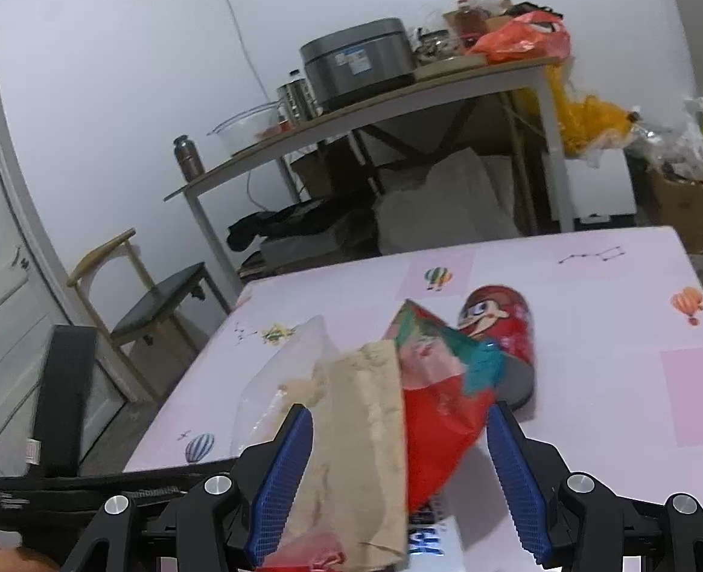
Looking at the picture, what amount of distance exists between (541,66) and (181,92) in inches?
74.62

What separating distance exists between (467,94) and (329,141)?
48.11 inches

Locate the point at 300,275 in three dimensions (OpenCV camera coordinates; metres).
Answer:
(-0.091, -0.020, 0.657)

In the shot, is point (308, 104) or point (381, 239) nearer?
point (308, 104)

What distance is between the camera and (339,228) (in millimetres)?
1195

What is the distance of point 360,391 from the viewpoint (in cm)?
22.1

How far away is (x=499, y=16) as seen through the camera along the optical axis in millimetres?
1193

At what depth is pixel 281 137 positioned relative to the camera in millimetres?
860

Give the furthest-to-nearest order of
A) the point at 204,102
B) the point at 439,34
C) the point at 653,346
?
the point at 204,102 → the point at 439,34 → the point at 653,346

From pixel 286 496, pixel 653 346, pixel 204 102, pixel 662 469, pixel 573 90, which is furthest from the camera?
pixel 204 102

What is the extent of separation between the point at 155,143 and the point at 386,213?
1287 millimetres

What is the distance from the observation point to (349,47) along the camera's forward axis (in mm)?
733

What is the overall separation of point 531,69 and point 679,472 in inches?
27.42

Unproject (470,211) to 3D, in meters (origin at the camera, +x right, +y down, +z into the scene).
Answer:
(0.427, -0.277, 1.286)

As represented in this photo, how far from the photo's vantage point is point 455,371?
0.172 meters

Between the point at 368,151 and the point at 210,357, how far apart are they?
5.726ft

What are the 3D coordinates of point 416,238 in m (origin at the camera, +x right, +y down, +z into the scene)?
(0.217, -0.164, 1.247)

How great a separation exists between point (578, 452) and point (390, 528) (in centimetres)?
13.9

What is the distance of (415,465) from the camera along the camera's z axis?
0.533 feet

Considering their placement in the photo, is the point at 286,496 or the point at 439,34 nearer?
the point at 286,496

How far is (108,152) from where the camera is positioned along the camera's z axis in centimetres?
138.3

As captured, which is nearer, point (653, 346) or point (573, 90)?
point (653, 346)

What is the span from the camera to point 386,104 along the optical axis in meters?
0.725
